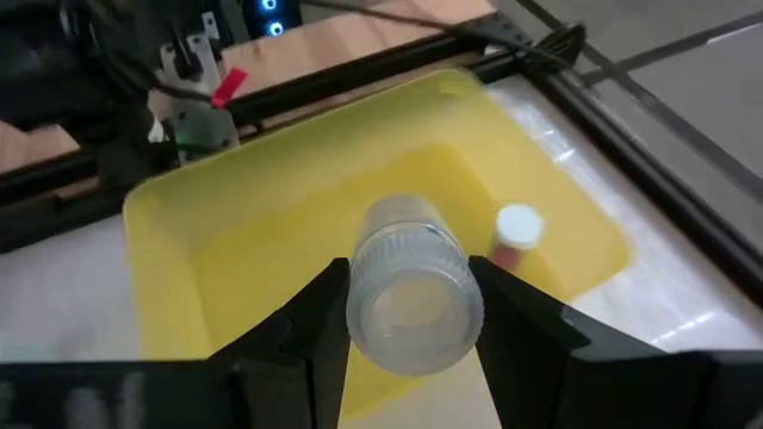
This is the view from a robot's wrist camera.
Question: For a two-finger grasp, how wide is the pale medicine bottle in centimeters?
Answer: approx. 3.0 cm

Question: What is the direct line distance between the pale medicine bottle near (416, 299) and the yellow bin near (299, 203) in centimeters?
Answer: approx. 23.2 cm

